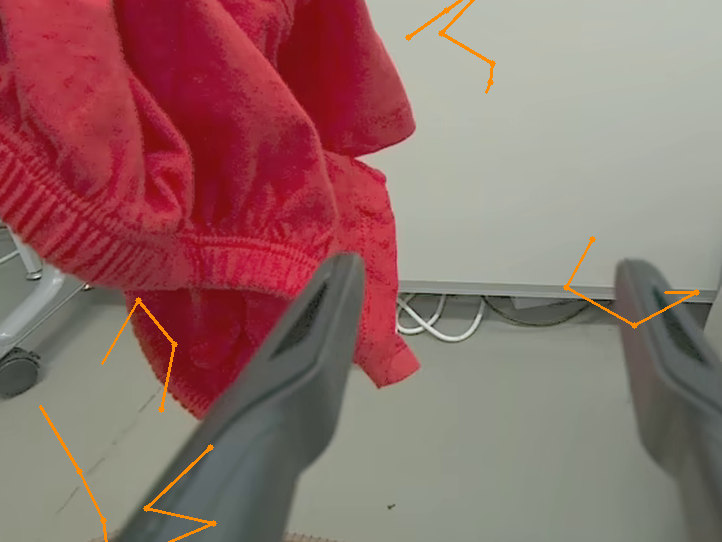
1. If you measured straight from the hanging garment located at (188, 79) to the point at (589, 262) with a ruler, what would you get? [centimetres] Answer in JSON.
{"estimate_cm": 71.6}
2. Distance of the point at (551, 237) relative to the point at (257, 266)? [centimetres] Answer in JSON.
{"estimate_cm": 67.0}
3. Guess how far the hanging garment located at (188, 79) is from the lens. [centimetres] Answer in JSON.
{"estimate_cm": 16.1}
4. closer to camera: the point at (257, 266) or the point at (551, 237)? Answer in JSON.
{"estimate": "point at (257, 266)"}
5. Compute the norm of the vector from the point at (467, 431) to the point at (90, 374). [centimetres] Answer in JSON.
{"estimate_cm": 52.9}
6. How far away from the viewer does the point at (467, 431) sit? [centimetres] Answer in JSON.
{"estimate_cm": 75.1}
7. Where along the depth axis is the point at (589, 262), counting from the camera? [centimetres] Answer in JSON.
{"estimate_cm": 79.3}
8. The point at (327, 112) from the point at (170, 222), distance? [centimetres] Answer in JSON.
{"estimate_cm": 9.3}
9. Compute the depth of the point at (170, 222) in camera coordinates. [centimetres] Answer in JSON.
{"estimate_cm": 15.1}
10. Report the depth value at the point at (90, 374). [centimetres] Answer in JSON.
{"estimate_cm": 95.5}
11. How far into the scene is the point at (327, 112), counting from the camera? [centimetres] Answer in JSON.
{"estimate_cm": 22.8}
